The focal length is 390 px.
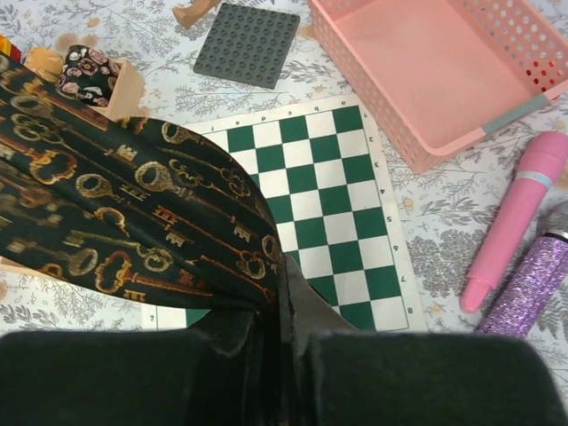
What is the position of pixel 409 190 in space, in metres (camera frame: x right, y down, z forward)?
(0.158, -0.029, 0.488)

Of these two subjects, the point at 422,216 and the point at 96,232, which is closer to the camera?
the point at 96,232

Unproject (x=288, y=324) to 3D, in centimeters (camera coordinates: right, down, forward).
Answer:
(0.1, 2.4, 8.1)

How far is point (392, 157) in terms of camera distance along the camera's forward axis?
0.50 meters

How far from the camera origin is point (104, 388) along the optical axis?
1.20 inches

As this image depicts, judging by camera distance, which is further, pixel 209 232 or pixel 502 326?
pixel 502 326

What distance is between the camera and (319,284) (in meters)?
0.46

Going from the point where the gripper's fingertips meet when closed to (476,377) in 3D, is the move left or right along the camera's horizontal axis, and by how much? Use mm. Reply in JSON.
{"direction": "right", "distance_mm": 20}

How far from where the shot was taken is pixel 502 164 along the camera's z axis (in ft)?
1.59

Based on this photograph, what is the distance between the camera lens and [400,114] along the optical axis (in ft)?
1.41

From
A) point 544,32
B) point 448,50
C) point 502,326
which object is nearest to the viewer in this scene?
point 502,326

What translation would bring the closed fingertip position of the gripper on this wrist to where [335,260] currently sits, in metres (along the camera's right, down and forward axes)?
(0.066, 0.038, 0.321)

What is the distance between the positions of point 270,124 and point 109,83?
22.7 cm

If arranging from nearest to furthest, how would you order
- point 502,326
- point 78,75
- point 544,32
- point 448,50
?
point 502,326 < point 544,32 < point 78,75 < point 448,50

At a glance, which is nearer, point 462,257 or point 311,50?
point 462,257

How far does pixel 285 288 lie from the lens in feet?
0.34

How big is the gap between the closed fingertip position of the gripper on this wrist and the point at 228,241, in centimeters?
4.6

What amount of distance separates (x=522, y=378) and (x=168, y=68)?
63.0cm

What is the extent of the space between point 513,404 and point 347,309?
1.431 feet

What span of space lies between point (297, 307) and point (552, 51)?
52.1 cm

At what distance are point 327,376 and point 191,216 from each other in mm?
83

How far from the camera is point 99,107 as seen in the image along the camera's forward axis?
508 millimetres

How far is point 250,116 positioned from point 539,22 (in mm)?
367

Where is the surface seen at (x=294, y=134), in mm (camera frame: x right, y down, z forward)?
(14, -107, 527)

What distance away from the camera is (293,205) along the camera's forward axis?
49.6 cm

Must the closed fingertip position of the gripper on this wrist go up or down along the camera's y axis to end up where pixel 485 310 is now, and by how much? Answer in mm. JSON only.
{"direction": "down", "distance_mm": 90}

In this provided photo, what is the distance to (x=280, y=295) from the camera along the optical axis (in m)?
0.10
